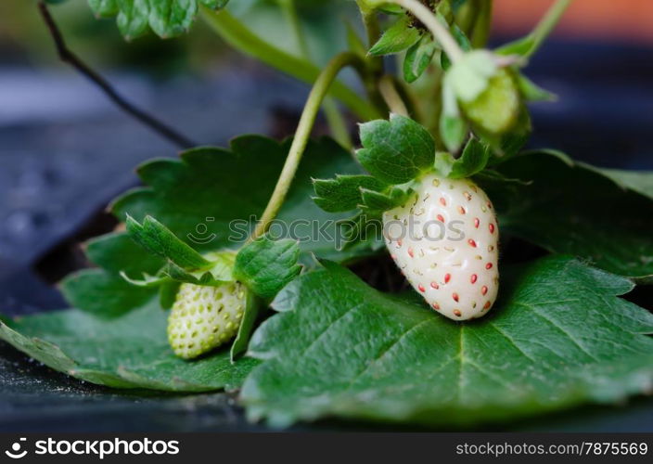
- larger item between the green strawberry leaf located at 210,213 and the green sepal located at 452,121: The green strawberry leaf.
- the green stem located at 304,135 real width: 0.3 centimeters.
- approx. length of the small green strawberry located at 213,287: 3.4 centimeters.
- larger camera distance the green strawberry leaf located at 210,213 or the green sepal located at 452,121: The green strawberry leaf.
- the unripe white strawberry located at 446,245 - width: 2.2 centimeters.
